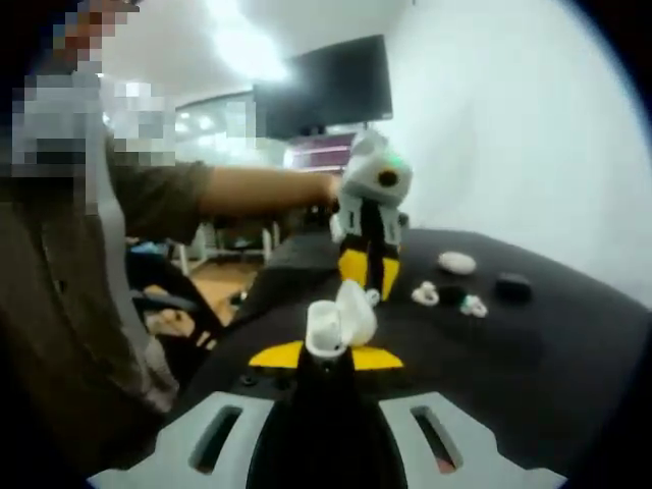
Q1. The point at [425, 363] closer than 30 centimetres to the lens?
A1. yes

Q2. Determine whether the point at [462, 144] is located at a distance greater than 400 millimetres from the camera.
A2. yes

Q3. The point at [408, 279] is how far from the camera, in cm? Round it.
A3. 27 centimetres

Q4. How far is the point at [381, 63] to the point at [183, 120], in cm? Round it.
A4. 317 centimetres

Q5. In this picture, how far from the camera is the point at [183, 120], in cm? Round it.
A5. 227 centimetres

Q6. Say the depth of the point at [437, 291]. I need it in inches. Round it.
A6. 9 inches

